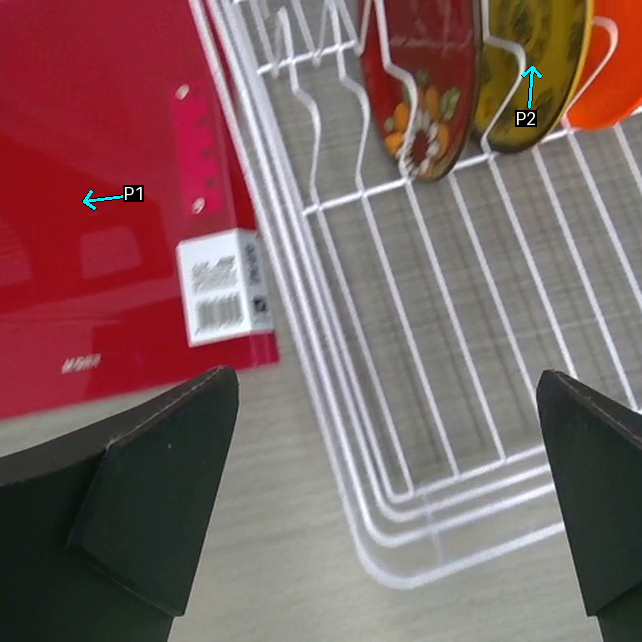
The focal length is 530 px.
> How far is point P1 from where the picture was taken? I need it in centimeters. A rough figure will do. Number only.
36
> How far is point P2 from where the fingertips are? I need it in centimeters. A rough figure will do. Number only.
24
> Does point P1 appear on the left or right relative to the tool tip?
left
